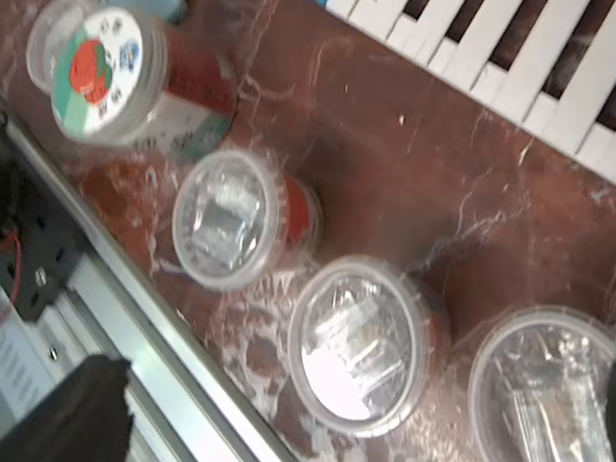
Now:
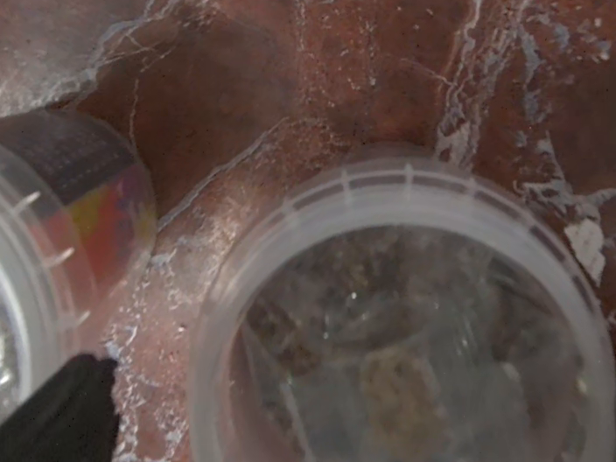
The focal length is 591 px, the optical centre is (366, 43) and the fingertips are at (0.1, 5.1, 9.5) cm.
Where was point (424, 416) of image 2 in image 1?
[568, 423]
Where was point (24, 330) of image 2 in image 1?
[416, 343]
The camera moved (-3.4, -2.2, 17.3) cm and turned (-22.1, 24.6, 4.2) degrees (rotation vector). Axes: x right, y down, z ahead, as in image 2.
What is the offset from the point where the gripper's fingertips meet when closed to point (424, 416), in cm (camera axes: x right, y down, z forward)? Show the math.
In image 1: (568, 423)
Lens distortion: small, but non-square pixels can throw off triangulation
Depth by eye ≈ 9.7 cm
Right of the camera ≈ 1.0 cm
Down from the camera ≈ 5.7 cm
Offset = (right, down, depth) - fingertips = (1.0, 5.7, 9.7) - (0.1, 5.1, 9.5) = (0.9, 0.6, 0.2) cm
Between the fingers? yes
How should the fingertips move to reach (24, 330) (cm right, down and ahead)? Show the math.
In image 1: (416, 343)
Lens distortion: small, but non-square pixels can throw off triangulation
Depth by eye ≈ 9.2 cm
Right of the camera ≈ -5.3 cm
Down from the camera ≈ 4.2 cm
Offset = (right, down, depth) - fingertips = (-5.3, 4.2, 9.2) - (0.1, 5.1, 9.5) = (-5.4, -0.9, -0.3) cm
Between the fingers? no
